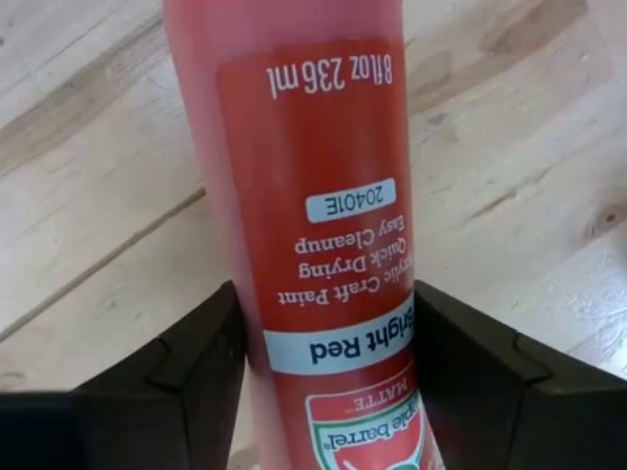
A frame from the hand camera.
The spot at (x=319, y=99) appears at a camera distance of 7.0 cm.
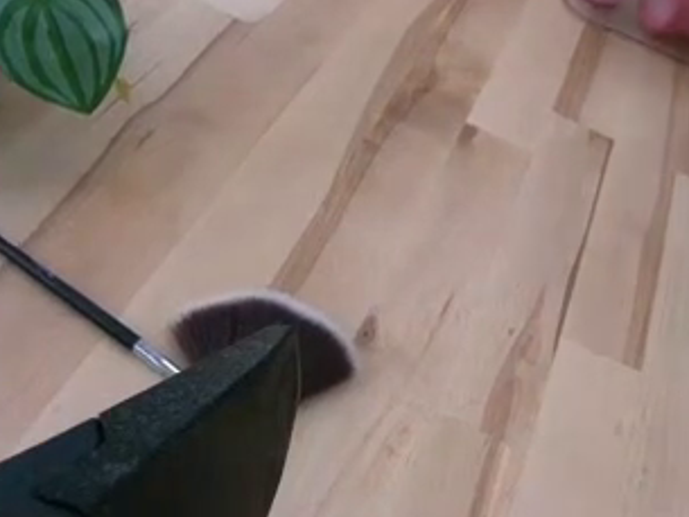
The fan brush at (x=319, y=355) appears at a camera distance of 30.4 cm.
